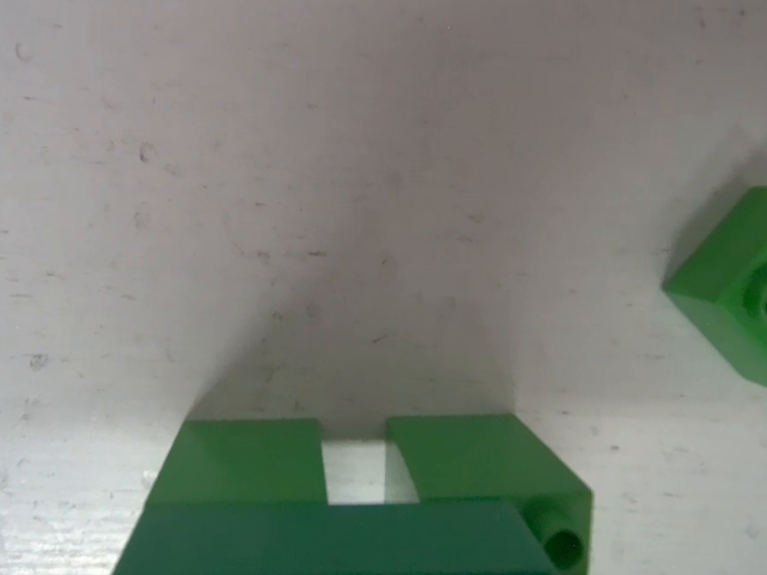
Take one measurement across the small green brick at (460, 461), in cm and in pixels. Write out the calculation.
Physical size ≈ 4.6 cm
Edge pixels: (387, 422), (590, 531)
Size in the image = √((590 − 387)² + (531 − 422)²) = 230 px
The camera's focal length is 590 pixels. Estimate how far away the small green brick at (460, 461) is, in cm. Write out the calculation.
Distance = focal length × physical size ÷ size in the image = 590 × 4.6 ÷ 230 = 11.8 cm
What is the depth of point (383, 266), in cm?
13.6
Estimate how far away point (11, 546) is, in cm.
13.7
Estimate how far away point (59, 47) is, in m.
0.124
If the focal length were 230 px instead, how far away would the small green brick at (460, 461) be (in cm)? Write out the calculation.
Distance = focal length × physical size ÷ size in the image = 230 × 4.6 ÷ 230 = 4.6 cm
